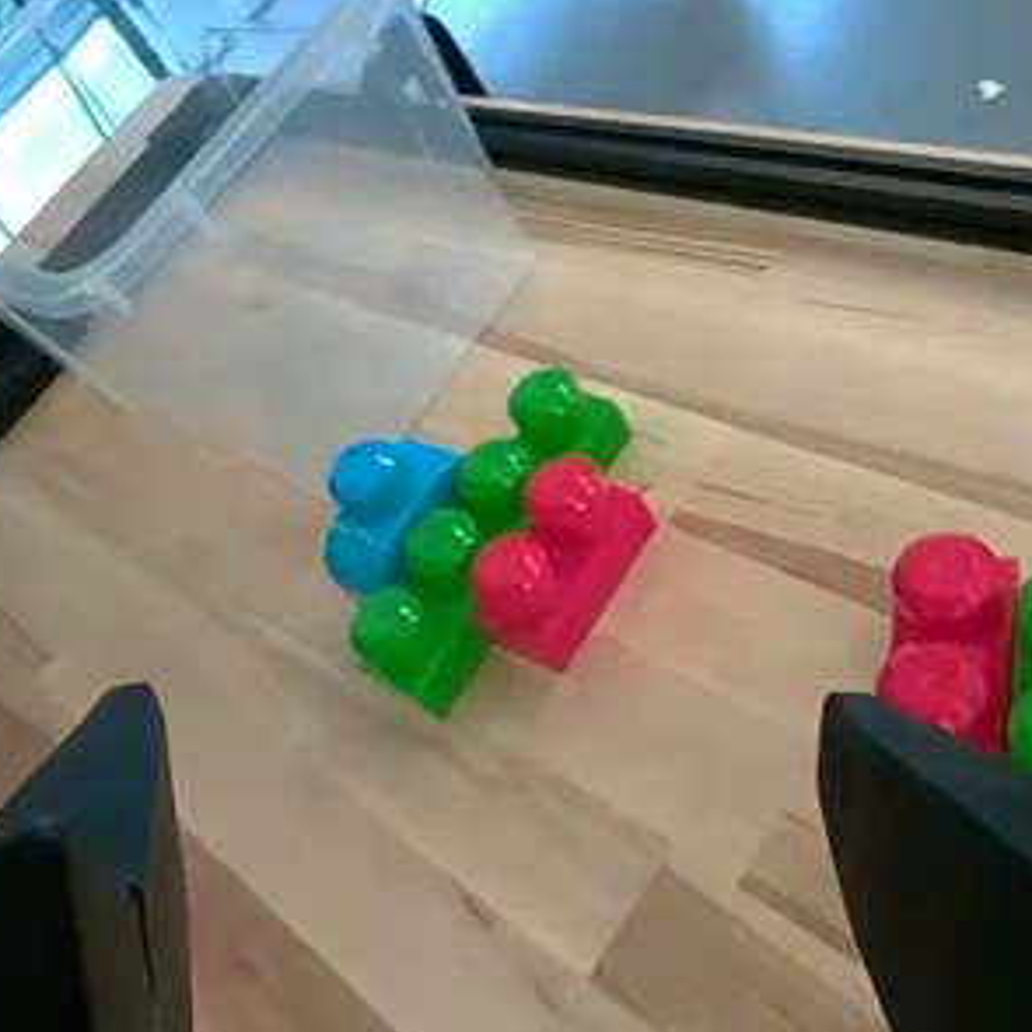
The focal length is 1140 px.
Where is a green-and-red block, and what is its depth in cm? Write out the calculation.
Position in the image: (488, 540)
Opposite edges: (359, 594), (626, 489)
Size in pixels = sqrt((626 - 359)^2 + (594 - 489)^2) = 287 px
Real size: about 9.9 cm
Distance from the camera = focal length * real size / size in pixels = 1140 * 9.9 / 287 = 39.3 cm
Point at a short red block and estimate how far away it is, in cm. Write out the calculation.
Position in the image: (550, 564)
Opposite edges: (500, 644), (609, 481)
Size in pixels = sqrt((609 - 500)^2 + (644 - 481)^2) = 196 px
Real size: about 6.3 cm
Distance from the camera = focal length * real size / size in pixels = 1140 * 6.3 / 196 = 36.6 cm
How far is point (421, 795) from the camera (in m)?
0.368
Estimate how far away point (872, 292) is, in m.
0.401
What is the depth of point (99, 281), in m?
0.347
